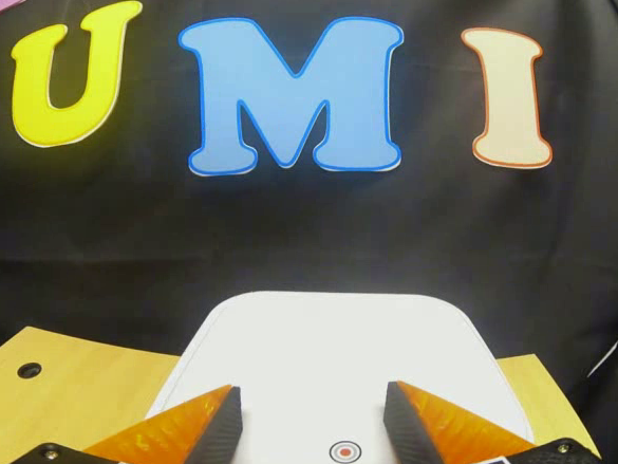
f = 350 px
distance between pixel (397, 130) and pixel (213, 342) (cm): 44.0
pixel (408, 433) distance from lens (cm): 10.7
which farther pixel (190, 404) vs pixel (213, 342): pixel (213, 342)
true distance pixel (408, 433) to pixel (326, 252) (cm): 45.2
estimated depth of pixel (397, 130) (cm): 49.9
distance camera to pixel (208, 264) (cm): 56.2
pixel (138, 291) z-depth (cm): 57.2
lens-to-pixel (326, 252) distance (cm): 55.6
